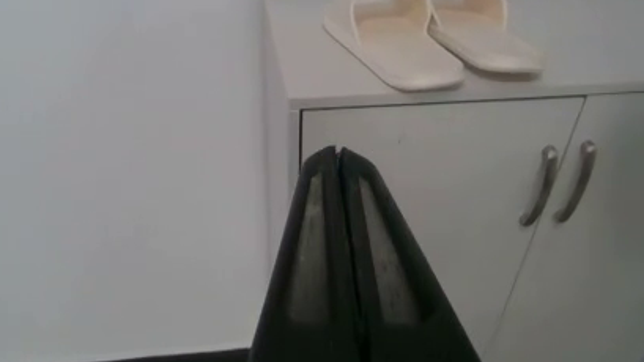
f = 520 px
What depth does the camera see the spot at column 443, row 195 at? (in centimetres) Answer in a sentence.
The camera is separated from the spot at column 443, row 195 by 42.0 cm.
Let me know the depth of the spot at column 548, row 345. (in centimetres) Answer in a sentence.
In this image, the depth of the spot at column 548, row 345 is roughly 59.3 cm.
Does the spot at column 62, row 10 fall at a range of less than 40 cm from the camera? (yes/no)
no
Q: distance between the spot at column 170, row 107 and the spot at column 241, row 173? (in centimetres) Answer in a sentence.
The distance of the spot at column 170, row 107 from the spot at column 241, row 173 is about 12.7 cm.
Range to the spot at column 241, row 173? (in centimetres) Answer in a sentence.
The camera sees the spot at column 241, row 173 at a depth of 66.6 cm.
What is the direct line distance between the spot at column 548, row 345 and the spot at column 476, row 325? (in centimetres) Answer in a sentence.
Measured in 3D, the distance from the spot at column 548, row 345 to the spot at column 476, row 325 is 11.3 cm.
